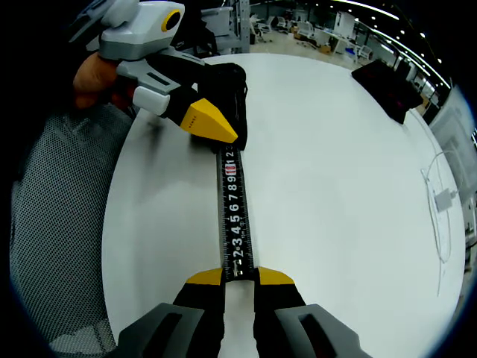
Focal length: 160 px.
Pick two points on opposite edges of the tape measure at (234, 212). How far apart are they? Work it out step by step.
Real size ≈ 2.2 cm
Edge pixels: (219, 214), (247, 211)
Size in the image = √((247 − 219)² + (214 − 211)²) = 28 px
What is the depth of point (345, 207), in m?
0.141
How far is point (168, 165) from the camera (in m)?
0.172
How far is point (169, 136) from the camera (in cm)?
19.1
